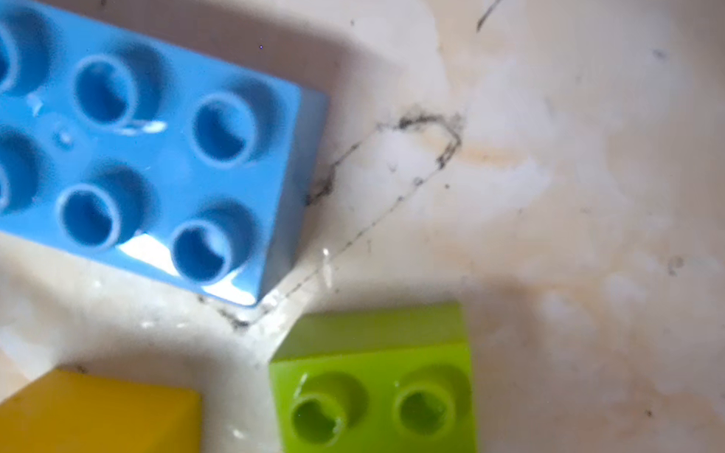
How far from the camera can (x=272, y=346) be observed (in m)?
0.097

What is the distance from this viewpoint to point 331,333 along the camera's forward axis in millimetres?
84

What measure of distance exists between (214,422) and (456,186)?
66mm

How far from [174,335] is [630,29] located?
97 millimetres

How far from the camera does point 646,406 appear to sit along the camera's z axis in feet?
0.295

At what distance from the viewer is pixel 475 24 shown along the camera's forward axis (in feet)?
0.273

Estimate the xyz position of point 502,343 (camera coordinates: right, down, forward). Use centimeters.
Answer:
(2.7, 2.1, 9.1)

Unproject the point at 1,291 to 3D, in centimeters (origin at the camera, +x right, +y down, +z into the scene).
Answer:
(-7.1, 1.2, 10.2)

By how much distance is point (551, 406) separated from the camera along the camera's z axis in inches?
3.63

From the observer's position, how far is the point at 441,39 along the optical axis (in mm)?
84

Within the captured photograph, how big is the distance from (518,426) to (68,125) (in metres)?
0.090

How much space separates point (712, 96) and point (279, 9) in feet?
0.240

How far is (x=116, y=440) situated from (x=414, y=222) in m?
0.062

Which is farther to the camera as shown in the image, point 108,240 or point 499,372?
point 499,372

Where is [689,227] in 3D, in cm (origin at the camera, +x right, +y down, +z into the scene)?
(5.8, 0.0, 8.4)

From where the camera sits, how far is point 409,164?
88 millimetres

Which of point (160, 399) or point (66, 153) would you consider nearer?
point (66, 153)

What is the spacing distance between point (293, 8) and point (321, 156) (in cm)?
2.3

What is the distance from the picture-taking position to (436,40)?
0.277 ft

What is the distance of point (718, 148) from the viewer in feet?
0.267

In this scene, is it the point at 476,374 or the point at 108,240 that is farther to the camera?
the point at 476,374
